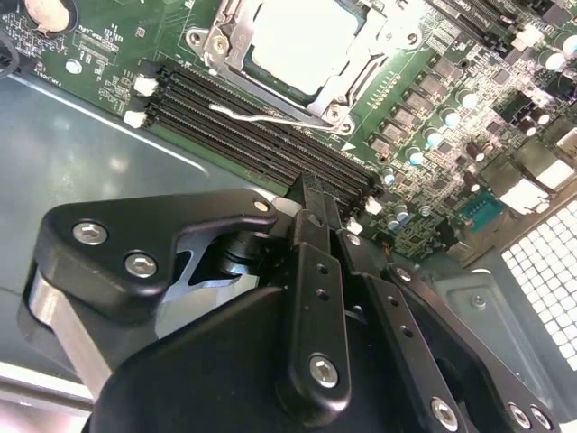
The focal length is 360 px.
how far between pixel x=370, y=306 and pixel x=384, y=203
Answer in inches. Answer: 5.6 in
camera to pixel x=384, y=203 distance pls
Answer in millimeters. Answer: 223 mm
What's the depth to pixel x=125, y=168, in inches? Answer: 7.4 in
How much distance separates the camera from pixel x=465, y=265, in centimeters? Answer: 23.5 cm
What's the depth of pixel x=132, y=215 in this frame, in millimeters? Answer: 79 mm
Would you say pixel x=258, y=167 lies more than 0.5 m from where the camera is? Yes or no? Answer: no
